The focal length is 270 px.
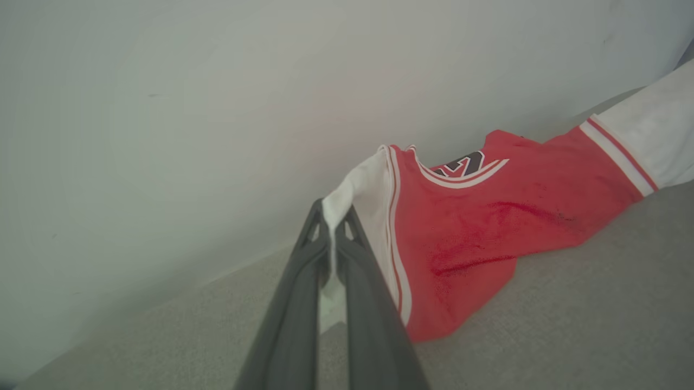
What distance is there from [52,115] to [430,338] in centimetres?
44.4

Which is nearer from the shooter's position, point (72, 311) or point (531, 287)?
point (531, 287)

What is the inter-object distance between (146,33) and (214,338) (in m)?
0.31

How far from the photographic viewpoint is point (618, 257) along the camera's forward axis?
0.758ft

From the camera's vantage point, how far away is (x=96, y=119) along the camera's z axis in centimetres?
29.1

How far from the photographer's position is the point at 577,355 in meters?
0.18

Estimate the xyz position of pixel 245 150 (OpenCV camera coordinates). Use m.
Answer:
(-0.141, -0.051, 0.371)

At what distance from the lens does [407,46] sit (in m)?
0.35

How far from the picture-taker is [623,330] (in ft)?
0.61

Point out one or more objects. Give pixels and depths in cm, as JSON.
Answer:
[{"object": "pale wall", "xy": [163, 109], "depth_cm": 30.8}]

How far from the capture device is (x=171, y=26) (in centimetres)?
26.5

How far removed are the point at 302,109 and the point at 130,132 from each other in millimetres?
210

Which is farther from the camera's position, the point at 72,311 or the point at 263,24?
the point at 72,311

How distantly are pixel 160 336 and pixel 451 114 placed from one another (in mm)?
490

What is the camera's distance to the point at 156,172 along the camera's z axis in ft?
1.15

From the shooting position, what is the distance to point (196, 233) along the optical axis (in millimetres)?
425

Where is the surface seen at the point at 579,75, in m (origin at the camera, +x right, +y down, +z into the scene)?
(0.450, -0.215, 0.489)

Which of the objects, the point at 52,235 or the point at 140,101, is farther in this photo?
the point at 52,235
